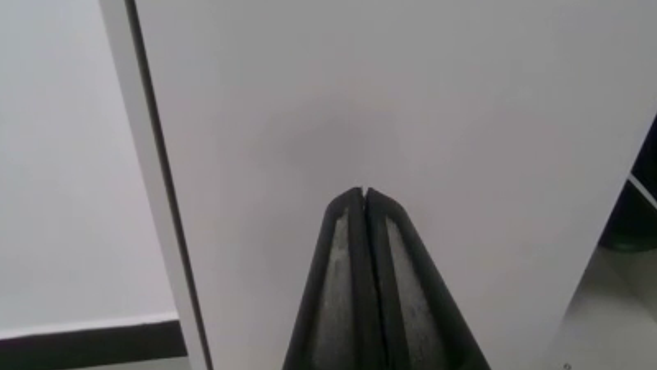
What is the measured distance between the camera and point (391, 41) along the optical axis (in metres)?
0.21

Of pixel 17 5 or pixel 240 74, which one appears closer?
pixel 240 74

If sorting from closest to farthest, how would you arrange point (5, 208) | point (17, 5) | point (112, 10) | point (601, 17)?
point (112, 10) → point (601, 17) → point (17, 5) → point (5, 208)

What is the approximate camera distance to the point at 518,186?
0.868 ft

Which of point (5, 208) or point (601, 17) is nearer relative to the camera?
point (601, 17)

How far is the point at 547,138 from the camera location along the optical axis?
0.25 metres

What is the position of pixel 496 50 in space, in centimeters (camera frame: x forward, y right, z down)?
(21.9, 6.6, -5.3)

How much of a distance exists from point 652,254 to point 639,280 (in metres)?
0.04

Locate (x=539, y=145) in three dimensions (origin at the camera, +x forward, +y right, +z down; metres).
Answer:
(0.252, 0.097, -0.018)

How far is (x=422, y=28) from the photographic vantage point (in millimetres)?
207

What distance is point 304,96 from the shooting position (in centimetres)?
21.1

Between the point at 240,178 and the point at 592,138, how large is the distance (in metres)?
0.16

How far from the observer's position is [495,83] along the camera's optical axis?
0.746 feet

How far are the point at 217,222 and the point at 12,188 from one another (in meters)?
0.38

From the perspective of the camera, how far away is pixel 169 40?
0.19 metres

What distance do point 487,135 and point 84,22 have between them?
1.146 ft

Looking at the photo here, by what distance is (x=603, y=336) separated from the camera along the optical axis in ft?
1.87

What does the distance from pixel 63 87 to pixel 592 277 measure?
1.950 ft

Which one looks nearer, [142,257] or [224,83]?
[224,83]

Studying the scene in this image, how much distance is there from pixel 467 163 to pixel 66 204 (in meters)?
0.43

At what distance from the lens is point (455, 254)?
0.28 metres

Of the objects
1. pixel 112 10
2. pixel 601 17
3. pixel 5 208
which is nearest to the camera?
pixel 112 10

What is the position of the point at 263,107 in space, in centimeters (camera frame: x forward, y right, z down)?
(20.9, -2.5, -2.9)
